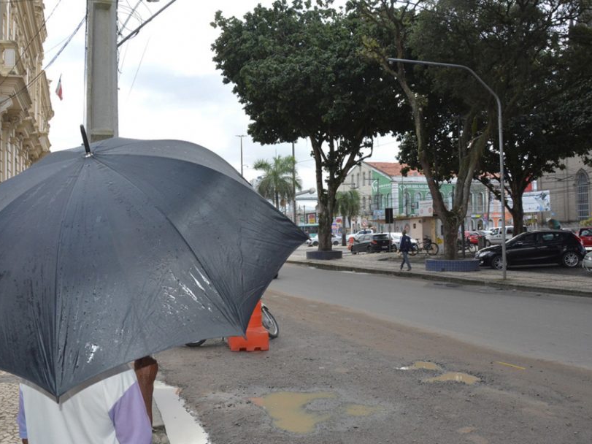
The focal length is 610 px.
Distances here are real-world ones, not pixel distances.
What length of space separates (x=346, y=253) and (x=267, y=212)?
41393 mm

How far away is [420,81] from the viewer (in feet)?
84.7

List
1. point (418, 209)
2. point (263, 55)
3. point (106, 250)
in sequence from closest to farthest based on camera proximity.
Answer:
point (106, 250) < point (263, 55) < point (418, 209)

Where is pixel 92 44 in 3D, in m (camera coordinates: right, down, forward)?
(-2.13, -1.86, 6.34)

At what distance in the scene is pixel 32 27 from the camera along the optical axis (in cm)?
2198

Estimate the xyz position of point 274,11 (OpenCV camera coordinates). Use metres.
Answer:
(-1.01, -10.01, 29.12)

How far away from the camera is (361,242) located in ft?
141

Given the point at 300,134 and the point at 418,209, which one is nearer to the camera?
the point at 300,134

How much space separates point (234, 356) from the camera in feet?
27.5

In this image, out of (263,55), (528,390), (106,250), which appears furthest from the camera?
(263,55)

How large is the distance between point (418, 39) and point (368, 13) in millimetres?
2502

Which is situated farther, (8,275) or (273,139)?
(273,139)

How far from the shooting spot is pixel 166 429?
5.30 m

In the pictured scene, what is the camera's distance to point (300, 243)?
9.34 feet

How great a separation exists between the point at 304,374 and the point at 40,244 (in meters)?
5.34

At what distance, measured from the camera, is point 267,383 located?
679cm

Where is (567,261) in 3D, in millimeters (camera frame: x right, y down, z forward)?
(10436, 1531, 24031)

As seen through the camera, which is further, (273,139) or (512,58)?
(273,139)

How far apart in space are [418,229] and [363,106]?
1500 cm

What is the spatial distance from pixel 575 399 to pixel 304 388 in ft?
8.67

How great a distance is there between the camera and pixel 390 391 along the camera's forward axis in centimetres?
630

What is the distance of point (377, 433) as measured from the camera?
504 centimetres

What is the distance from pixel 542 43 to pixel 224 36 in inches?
597
